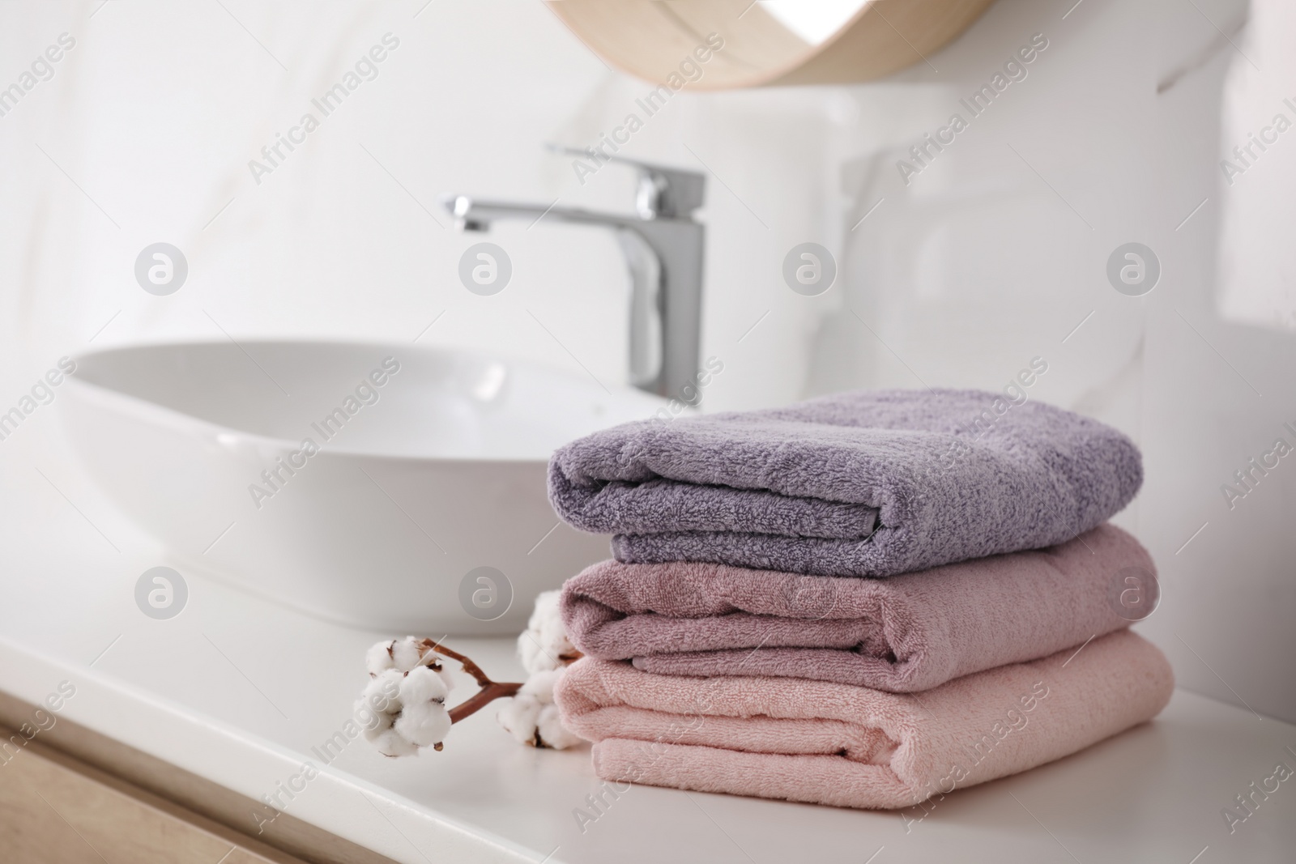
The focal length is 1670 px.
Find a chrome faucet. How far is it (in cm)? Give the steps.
Location: (647, 261)
Edge pixels: (554, 148), (697, 397)
Apparent size = √((697 - 554)² + (397 - 148)²) = 287 px
Real size ≈ 22.9 cm
Depth = focal length × real size / apparent size = 1670 × 22.9 / 287 = 133.3 cm
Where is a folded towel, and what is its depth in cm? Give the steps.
Location: (861, 723)
Edge pixels: (570, 728), (1161, 708)
Apparent size = √((1161 - 570)² + (728 - 708)²) = 591 px
Real size ≈ 29.5 cm
Depth = focal length × real size / apparent size = 1670 × 29.5 / 591 = 83.4 cm
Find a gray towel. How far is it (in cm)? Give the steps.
Location: (850, 483)
Edge pixels: (550, 494), (1140, 468)
Apparent size = √((1140 - 550)² + (494 - 468)²) = 591 px
Real size ≈ 29.4 cm
Depth = focal length × real size / apparent size = 1670 × 29.4 / 591 = 83.1 cm
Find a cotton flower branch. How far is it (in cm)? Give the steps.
Location: (428, 689)
Edge pixels: (360, 700), (578, 658)
Apparent size = √((578 - 360)² + (700 - 658)²) = 222 px
Real size ≈ 11.7 cm
Depth = focal length × real size / apparent size = 1670 × 11.7 / 222 = 88.0 cm
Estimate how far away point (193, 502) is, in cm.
107.7
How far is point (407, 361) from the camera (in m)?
1.42
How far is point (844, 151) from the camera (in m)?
1.26
